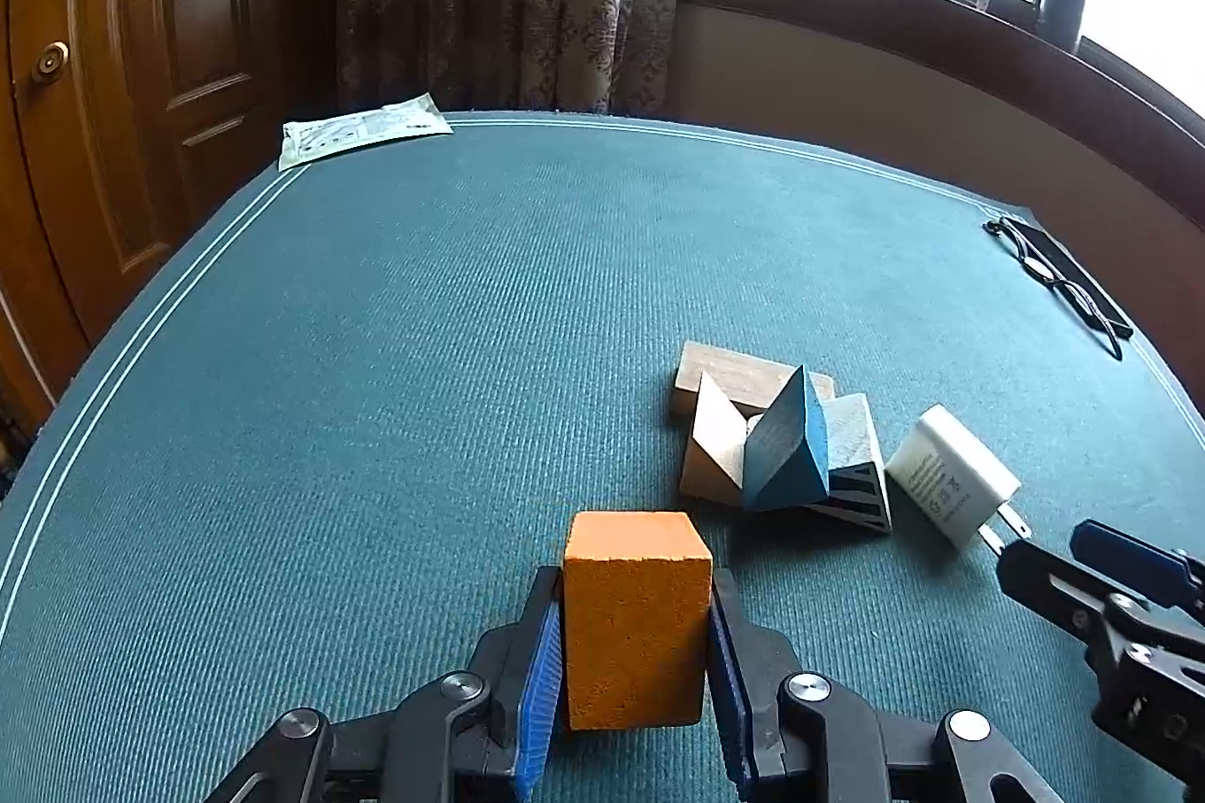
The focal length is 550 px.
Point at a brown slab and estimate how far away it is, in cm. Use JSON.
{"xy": [737, 377], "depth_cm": 19.0}
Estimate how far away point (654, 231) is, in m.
0.286
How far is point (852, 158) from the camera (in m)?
0.451
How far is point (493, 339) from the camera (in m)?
0.211
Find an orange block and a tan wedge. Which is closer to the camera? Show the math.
Orange block: pixel (637, 621), depth ≈ 10.5 cm
Tan wedge: pixel (712, 443), depth ≈ 15.7 cm
Depths: 10.5 < 15.7
Closer to the camera: orange block
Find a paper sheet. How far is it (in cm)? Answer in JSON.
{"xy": [360, 129], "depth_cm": 36.2}
